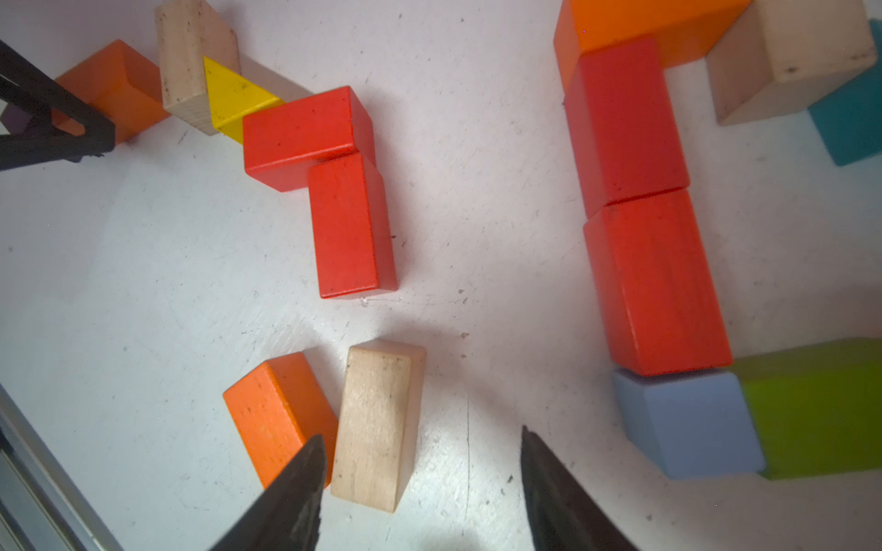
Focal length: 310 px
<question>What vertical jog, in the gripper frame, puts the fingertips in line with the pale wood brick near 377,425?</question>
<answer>Down: 2.4cm</answer>
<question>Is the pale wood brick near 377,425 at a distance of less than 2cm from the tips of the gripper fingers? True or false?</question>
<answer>False</answer>
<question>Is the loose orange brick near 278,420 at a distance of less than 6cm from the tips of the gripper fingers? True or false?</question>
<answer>False</answer>
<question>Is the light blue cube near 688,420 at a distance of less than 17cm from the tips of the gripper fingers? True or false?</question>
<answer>True</answer>
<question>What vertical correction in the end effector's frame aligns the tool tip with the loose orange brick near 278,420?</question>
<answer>Down: 3.1cm</answer>
